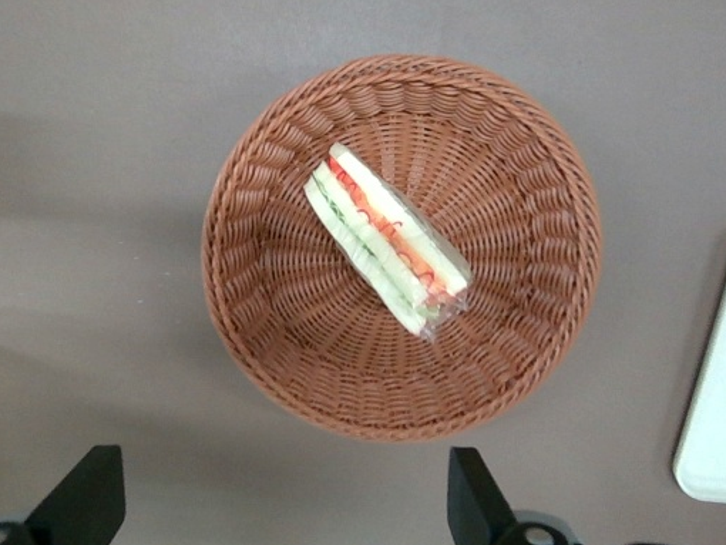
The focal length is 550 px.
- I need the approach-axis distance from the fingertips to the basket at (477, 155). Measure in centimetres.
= 28.0
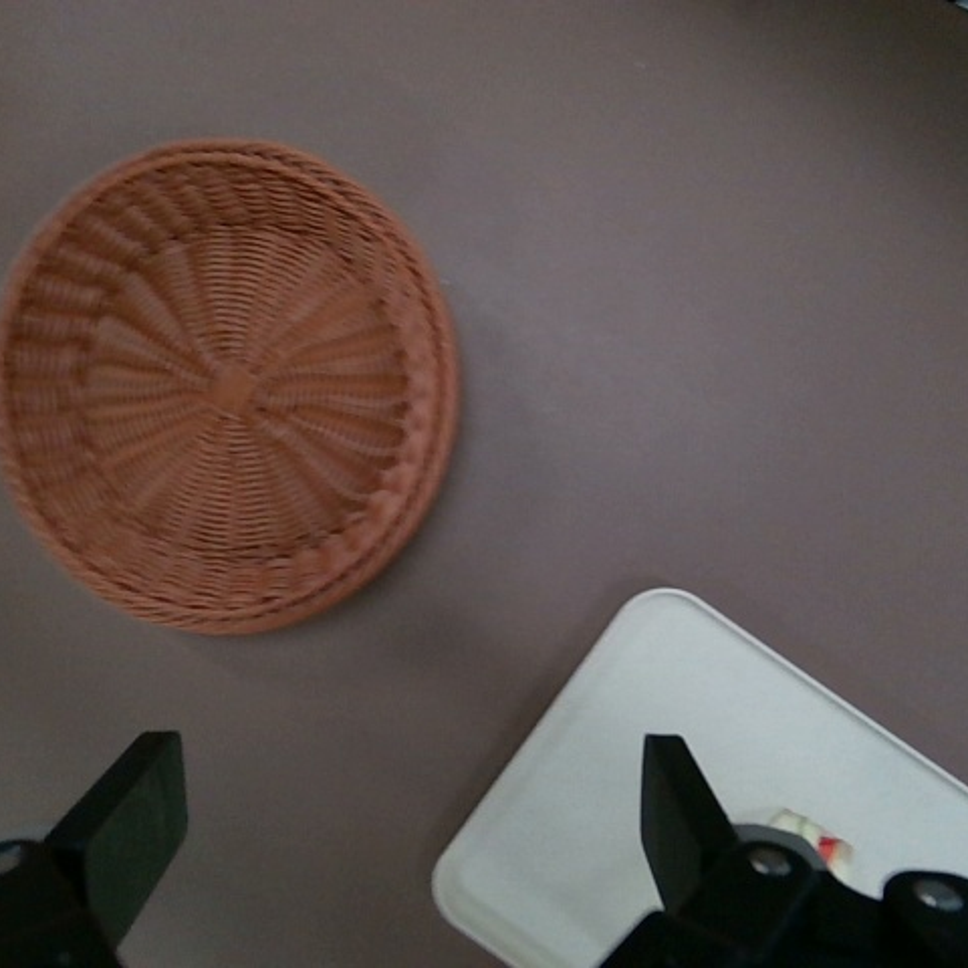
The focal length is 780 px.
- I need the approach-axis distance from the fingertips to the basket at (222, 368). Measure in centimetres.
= 35.9
